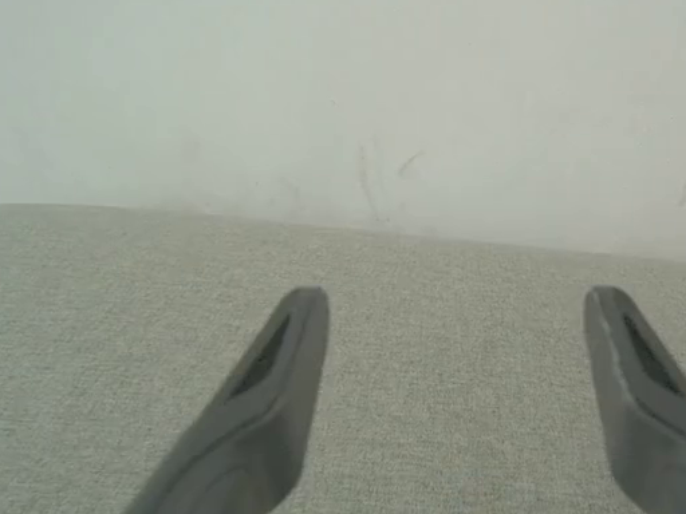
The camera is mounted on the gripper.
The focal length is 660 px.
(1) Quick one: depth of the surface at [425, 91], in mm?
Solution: 501 mm, roughly.
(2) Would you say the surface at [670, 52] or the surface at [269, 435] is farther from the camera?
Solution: The surface at [670, 52] is farther.
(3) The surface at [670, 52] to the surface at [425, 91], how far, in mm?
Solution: approx 186 mm
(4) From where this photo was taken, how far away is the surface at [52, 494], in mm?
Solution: The surface at [52, 494] sits about 255 mm away.
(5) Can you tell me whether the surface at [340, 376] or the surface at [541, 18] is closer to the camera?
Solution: The surface at [340, 376] is nearer the lens.
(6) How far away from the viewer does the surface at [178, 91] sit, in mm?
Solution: It's about 546 mm away.
